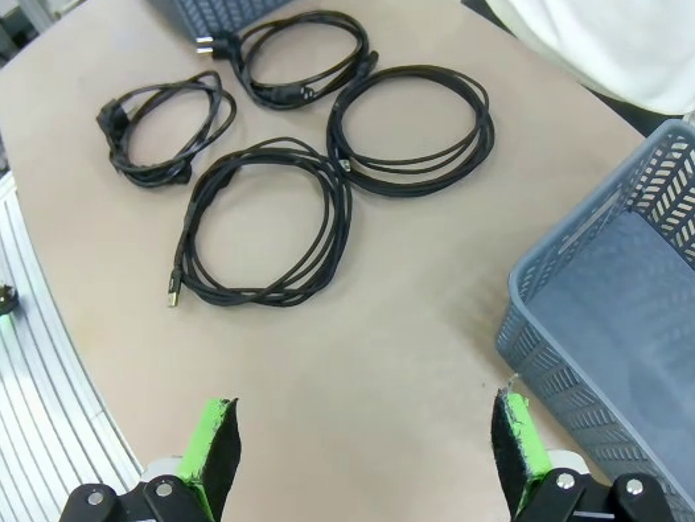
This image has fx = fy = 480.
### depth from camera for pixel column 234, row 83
53.2 cm

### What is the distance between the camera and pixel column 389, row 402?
37.3 cm

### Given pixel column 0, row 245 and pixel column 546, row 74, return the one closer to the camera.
pixel column 546, row 74

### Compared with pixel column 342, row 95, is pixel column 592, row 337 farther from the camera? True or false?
false

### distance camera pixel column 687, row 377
33.6 cm

